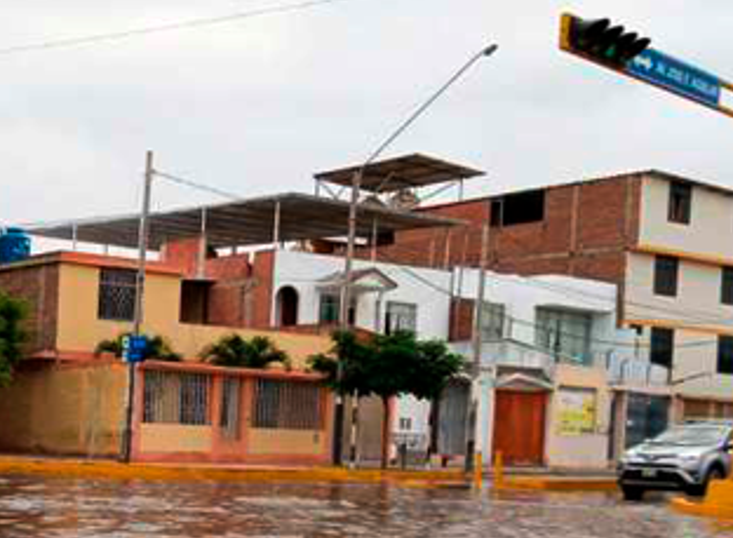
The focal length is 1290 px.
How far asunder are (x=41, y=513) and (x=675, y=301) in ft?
128

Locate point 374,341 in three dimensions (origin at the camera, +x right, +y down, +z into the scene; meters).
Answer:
(0.20, 1.82, 32.05)

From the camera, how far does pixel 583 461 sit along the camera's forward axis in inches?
1766

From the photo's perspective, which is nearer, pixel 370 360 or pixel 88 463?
pixel 88 463

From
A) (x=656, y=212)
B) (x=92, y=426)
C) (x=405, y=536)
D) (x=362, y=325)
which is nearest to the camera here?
(x=405, y=536)

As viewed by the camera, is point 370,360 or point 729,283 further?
point 729,283

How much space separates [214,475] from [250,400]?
5.78 metres

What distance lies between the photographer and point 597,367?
46994 mm

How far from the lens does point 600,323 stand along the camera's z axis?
48588 millimetres

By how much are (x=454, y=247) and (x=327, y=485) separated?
29.2 m

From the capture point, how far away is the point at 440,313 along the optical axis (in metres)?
44.5

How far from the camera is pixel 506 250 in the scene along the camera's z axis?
5515cm

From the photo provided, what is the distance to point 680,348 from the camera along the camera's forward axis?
50591 millimetres

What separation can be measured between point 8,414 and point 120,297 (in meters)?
4.50

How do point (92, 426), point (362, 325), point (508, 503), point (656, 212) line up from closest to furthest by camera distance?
point (508, 503), point (92, 426), point (362, 325), point (656, 212)

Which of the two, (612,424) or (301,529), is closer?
(301,529)

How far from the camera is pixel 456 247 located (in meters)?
54.9

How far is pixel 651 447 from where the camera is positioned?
25729 millimetres

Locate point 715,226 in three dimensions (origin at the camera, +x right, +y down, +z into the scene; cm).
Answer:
(1388, -166, 5205)

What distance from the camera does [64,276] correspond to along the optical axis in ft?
109

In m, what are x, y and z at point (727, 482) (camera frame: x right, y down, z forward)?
(5.62, 3.34, 20.19)

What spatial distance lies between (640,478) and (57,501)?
12.6 meters

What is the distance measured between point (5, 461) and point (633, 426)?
27939 millimetres
